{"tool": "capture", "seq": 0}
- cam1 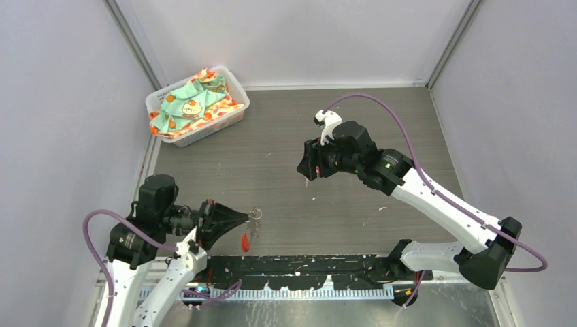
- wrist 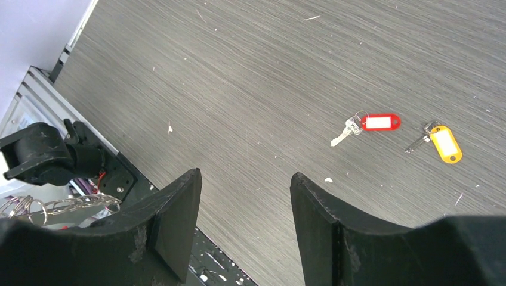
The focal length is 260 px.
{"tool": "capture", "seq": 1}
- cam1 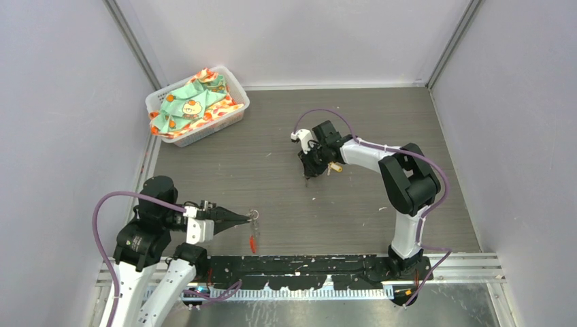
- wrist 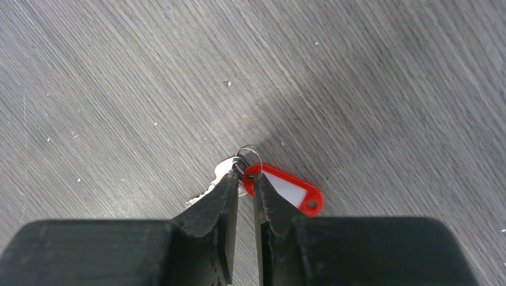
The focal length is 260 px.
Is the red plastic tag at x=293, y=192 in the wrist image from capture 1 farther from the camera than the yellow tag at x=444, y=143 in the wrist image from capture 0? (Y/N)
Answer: N.
